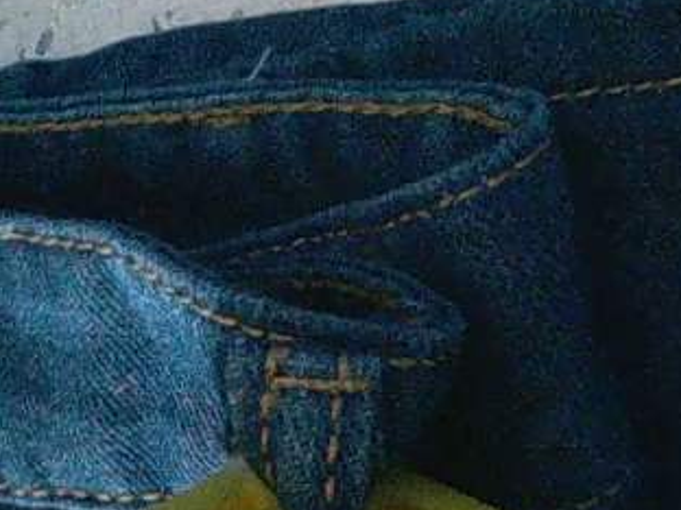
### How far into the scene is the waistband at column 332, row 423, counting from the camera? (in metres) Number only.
0.080

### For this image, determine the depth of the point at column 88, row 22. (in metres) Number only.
0.150

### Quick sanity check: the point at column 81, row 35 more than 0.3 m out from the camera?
No

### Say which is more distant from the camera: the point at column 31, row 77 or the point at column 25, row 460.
point at column 31, row 77

